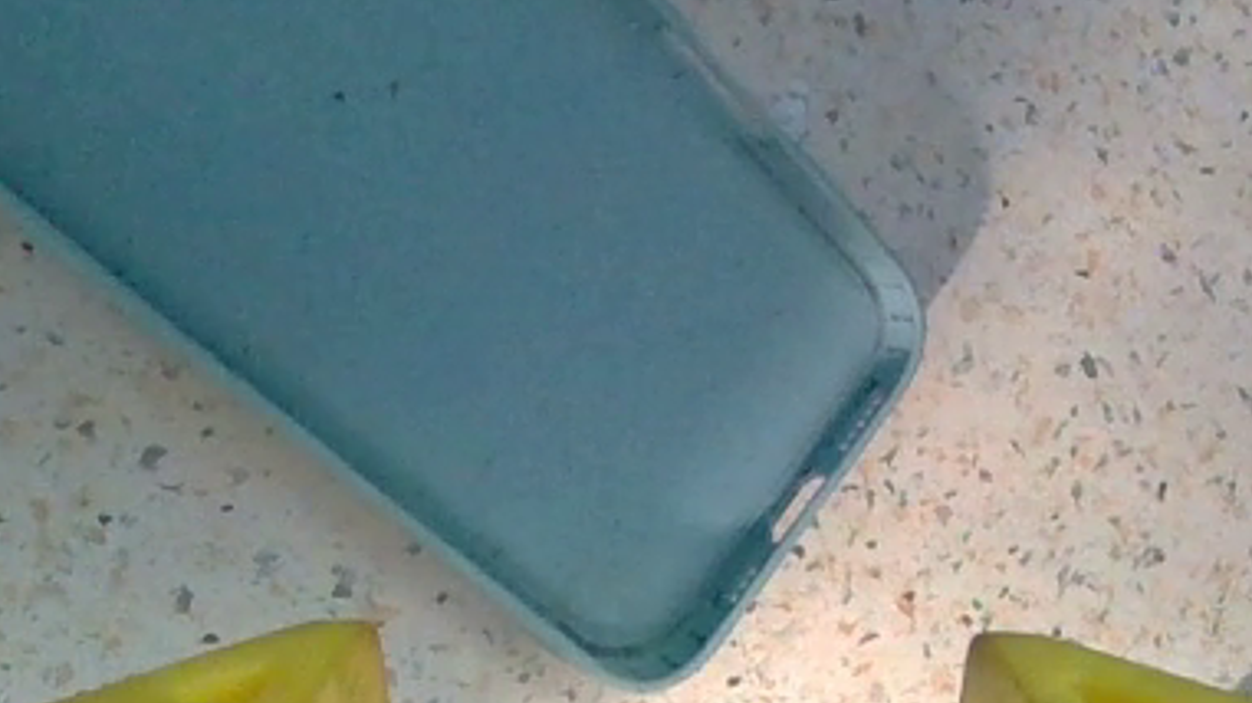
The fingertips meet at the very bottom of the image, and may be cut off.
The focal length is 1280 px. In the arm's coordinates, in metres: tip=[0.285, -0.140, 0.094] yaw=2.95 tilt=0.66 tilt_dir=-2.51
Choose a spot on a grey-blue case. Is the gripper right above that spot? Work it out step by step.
Grey-blue case: at (359, 106)
Where the gripper would land: (386, 493)
Offset right in the picture ≈ -0.002 m
Offset up in the picture ≈ 0.049 m
Picture right, in the arm's axes = (cos(yaw), sin(yaw)) = (cos(2.95), sin(2.95)) = (-0.982, 0.190)
Picture up, in the arm's axes = (-sin(yaw), cos(yaw)) = (-0.190, -0.982)
Move = offset right × picture right + offset up × picture up = -0.002 × (-0.982, 0.190) + 0.049 × (-0.190, -0.982) = (-0.007, -0.048) m
Target = tip + move = (0.285, -0.140) + (-0.007, -0.048) = (0.278, -0.188) m
Distance to move = √((-0.007)² + (-0.048)²) = 0.049 m
Lined up (within 0.02 m)? 0.049 ≥ 0.02, so no
